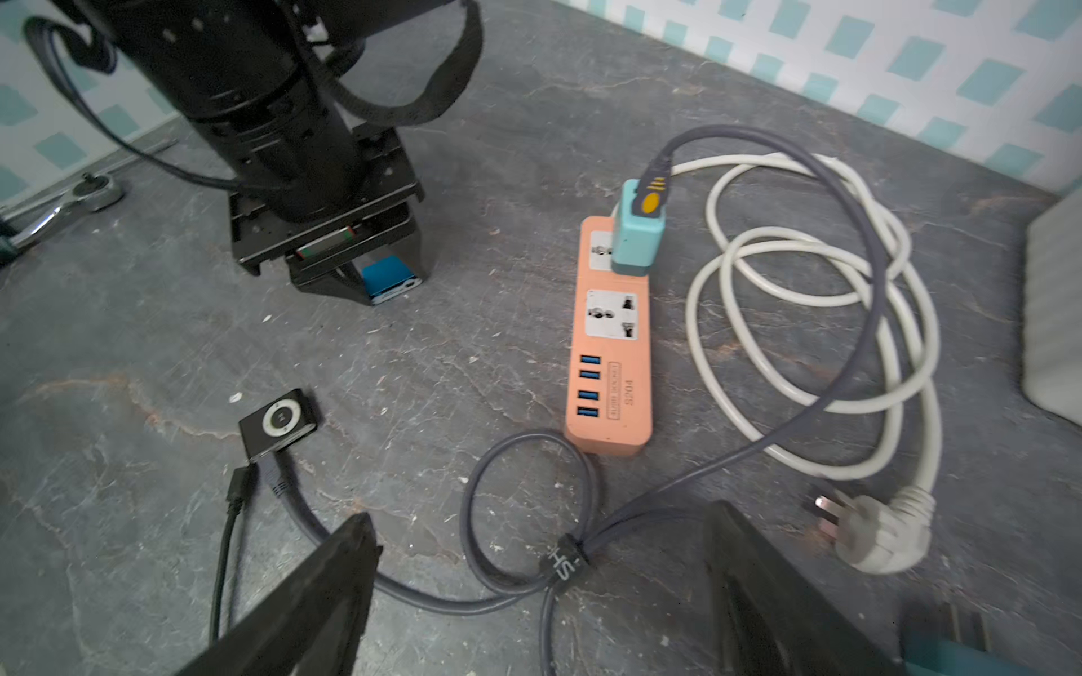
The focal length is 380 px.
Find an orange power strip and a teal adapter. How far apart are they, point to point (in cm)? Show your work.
Orange power strip: at (610, 409), depth ≈ 22.3 cm
Teal adapter: at (637, 233), depth ≈ 22.9 cm
Difference across the image ≈ 10.0 cm
Depth difference = 22.9 - 22.3 = 0.6 cm
Straight-line distance = sqrt(difference across the image^2 + depth difference^2) = sqrt(10.0^2 + 0.6^2) = 10.0 cm
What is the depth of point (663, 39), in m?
0.498
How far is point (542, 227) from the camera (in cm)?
33.1
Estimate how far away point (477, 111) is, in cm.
40.8
